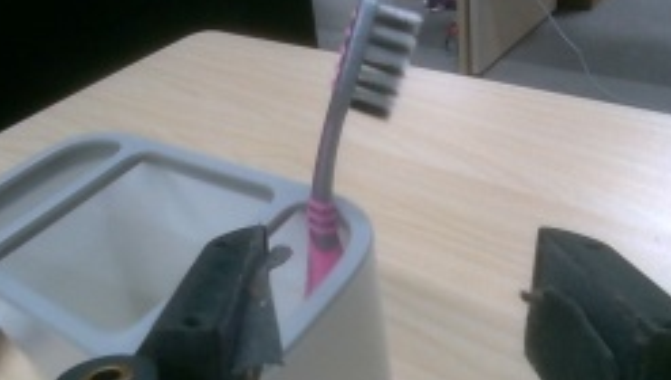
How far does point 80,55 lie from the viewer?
37.29 inches

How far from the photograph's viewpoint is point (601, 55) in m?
1.800

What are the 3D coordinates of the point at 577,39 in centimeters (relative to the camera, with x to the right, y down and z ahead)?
(77.8, -48.3, 191.1)

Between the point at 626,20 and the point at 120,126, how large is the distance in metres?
1.934

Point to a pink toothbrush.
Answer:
[340,107]

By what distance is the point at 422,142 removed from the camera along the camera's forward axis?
0.405 meters

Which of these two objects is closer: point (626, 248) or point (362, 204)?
point (626, 248)

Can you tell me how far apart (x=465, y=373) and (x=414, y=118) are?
0.737 feet

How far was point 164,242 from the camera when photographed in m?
0.251

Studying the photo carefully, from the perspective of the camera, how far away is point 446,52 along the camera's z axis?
1951mm

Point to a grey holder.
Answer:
(131, 248)

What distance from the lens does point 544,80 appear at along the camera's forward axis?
1735 mm

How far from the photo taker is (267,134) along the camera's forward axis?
448 millimetres

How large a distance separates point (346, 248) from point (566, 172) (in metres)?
0.233

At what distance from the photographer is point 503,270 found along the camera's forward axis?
0.974ft

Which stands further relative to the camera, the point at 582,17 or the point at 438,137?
the point at 582,17

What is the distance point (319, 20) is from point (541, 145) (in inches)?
79.57

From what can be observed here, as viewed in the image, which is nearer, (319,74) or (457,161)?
(457,161)

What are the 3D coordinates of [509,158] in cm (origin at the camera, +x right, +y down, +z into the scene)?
(11.0, -2.0, 37.4)
